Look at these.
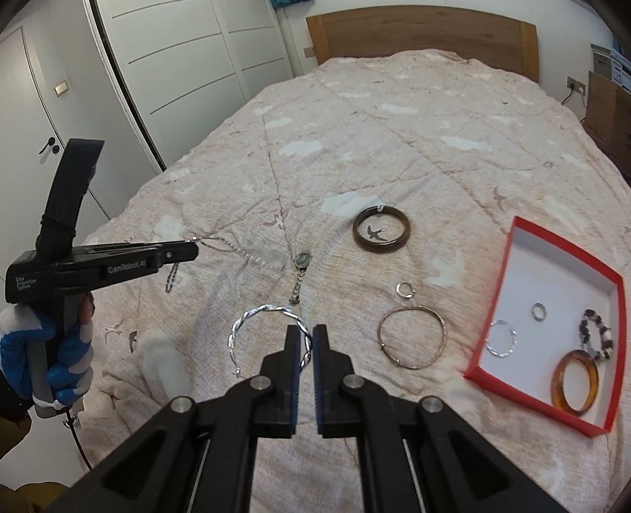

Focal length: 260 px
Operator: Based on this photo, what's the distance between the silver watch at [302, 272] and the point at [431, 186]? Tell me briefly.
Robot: Around 9.5 inches.
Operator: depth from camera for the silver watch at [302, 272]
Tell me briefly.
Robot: Roughly 12.0 inches from the viewpoint.
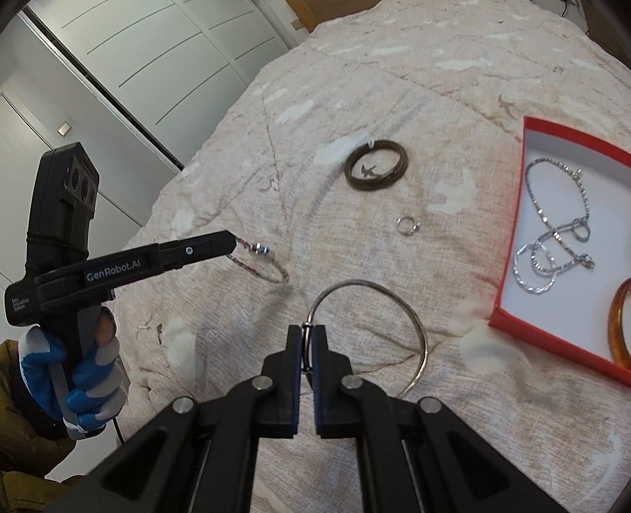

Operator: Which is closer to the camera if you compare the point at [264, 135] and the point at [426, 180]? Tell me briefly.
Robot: I'd say the point at [426, 180].
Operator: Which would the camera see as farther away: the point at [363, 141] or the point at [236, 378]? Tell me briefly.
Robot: The more distant is the point at [363, 141].
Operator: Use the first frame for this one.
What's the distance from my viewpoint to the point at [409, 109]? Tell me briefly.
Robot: Looks like 24.6 inches.
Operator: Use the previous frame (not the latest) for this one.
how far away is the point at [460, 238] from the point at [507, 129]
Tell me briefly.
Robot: 20.6 inches or so.
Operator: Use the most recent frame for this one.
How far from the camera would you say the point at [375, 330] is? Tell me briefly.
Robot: 7.1 inches or so.
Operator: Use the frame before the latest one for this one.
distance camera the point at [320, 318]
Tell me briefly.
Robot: 10.2 inches from the camera.
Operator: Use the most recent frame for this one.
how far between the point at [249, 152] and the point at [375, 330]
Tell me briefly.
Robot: It comes to 16.8 inches.
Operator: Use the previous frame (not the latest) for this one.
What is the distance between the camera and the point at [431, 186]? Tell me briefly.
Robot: That's 14.2 inches.
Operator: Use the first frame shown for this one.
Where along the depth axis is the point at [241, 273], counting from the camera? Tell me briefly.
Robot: 12.8 inches from the camera.
